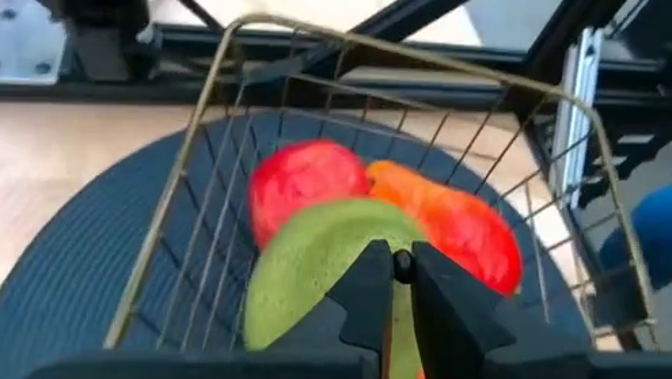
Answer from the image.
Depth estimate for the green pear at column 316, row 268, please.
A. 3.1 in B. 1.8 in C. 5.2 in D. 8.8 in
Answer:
C
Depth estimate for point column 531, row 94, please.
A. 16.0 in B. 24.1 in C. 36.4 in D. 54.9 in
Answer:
A
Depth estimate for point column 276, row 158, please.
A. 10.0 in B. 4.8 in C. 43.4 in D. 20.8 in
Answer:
A
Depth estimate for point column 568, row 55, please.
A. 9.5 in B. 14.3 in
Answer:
B
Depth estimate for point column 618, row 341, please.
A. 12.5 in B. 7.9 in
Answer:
A
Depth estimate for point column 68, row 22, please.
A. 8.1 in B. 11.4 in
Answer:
B
